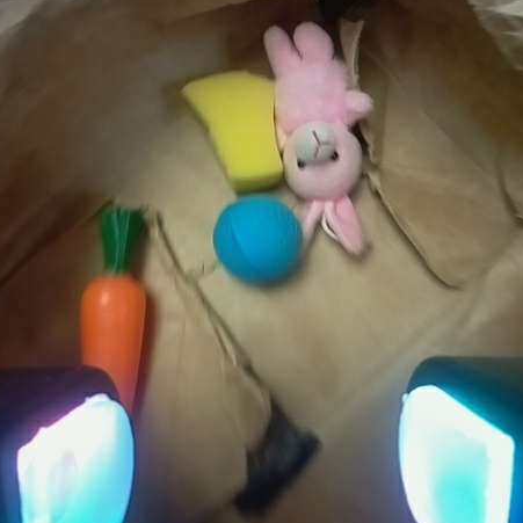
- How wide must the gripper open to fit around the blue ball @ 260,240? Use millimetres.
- 39 millimetres
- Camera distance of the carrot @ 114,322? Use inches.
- 6.8 inches
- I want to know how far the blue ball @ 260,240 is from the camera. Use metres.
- 0.164 metres
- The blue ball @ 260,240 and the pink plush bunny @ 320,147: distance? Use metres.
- 0.047 metres
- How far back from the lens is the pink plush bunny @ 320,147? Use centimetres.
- 16.3 centimetres
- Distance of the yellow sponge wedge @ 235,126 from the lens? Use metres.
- 0.179 metres
